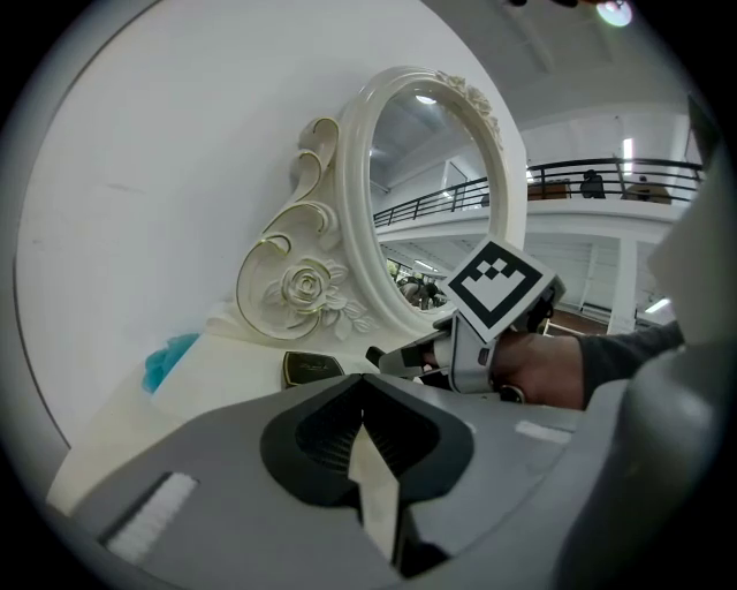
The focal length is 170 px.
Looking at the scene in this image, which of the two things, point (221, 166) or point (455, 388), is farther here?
point (221, 166)

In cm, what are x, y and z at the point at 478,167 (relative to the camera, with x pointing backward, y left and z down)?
(-312.2, -270.5, -296.5)

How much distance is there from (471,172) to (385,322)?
497.3cm

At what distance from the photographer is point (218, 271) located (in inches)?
7.43

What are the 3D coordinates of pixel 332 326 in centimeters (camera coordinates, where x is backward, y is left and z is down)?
(-25.5, 4.7, 5.0)

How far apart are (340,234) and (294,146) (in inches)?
5.69

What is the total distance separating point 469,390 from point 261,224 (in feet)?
0.915

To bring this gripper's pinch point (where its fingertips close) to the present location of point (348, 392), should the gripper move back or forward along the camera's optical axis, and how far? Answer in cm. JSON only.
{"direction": "back", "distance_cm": 2.0}

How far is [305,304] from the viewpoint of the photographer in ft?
0.687

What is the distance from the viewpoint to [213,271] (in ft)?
0.614

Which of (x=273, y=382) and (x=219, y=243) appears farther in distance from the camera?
(x=219, y=243)

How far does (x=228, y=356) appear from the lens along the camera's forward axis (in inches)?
6.57

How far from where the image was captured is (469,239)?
307.3cm

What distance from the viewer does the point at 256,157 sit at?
0.179m

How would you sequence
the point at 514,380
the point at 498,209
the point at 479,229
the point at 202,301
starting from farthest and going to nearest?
the point at 479,229 > the point at 498,209 > the point at 202,301 > the point at 514,380

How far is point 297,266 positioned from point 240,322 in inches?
4.03

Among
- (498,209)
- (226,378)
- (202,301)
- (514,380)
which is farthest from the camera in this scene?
(498,209)

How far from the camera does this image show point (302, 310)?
213mm

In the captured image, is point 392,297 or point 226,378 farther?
point 392,297

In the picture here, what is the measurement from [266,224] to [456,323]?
0.790 ft

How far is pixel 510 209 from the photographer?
0.412 meters

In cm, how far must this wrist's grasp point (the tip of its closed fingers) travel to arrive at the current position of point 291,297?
14.0

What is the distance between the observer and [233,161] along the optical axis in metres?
0.168

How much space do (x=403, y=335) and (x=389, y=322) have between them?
0.054m

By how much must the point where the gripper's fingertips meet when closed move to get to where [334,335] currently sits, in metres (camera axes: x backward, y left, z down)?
(-0.150, 0.053, 0.012)

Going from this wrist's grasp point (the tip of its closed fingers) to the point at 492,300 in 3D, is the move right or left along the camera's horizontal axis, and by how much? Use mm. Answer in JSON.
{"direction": "right", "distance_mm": 80}

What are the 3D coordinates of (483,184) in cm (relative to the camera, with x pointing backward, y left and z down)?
(-310.6, -270.8, -246.1)
